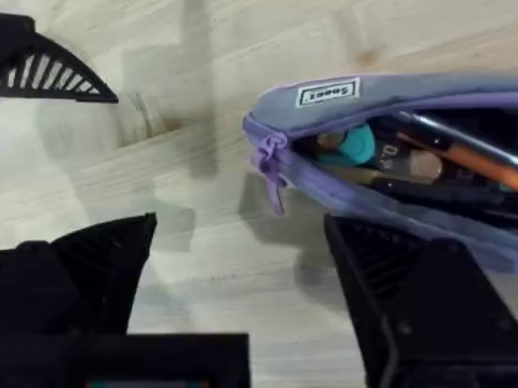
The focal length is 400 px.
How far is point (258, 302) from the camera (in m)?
0.339
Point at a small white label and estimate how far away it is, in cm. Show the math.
Position in the image: (315, 93)
Edges: (297, 98), (359, 87)
Size in pixels = sqrt((359 - 297)^2 + (98 - 87)^2) = 63 px
Real size ≈ 3.9 cm
Distance from the camera = focal length * real size / size in pixels = 400 * 3.9 / 63 = 24.8 cm
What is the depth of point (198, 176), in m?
0.351
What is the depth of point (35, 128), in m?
0.429
